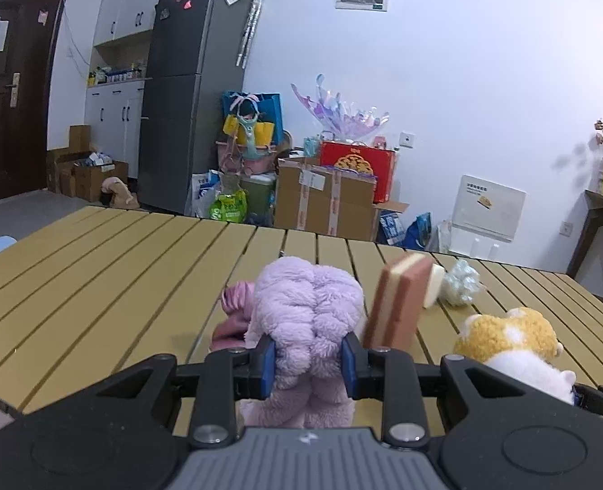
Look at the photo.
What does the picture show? A black gripper faces a fluffy lilac object and other soft items on a tan surface, with boxes, bags and a tall grey fridge in the room behind.
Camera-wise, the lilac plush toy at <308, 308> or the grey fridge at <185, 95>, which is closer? the lilac plush toy
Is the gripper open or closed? The gripper is open, with its two fingers apart.
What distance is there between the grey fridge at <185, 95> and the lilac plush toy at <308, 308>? 215.6 centimeters
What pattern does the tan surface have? Parallel dark lines between tan strips
